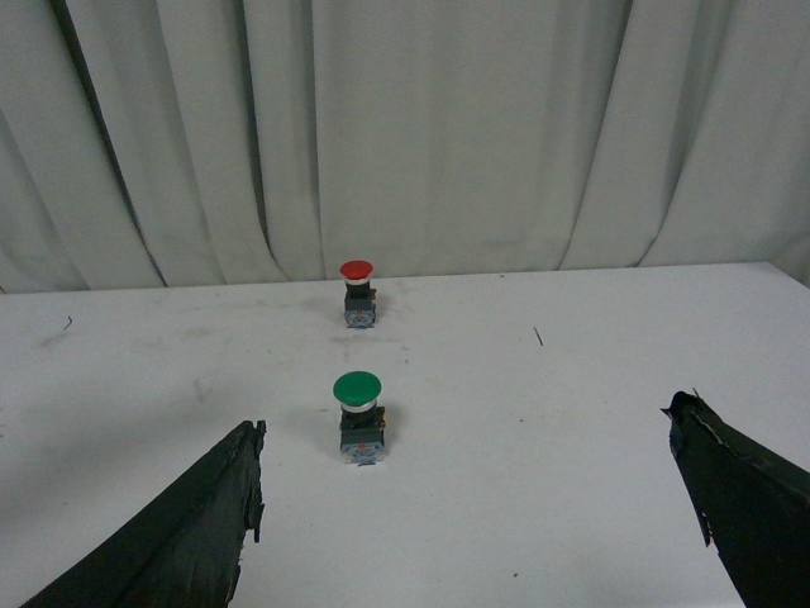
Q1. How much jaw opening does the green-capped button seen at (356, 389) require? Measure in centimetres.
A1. About 3.8 centimetres

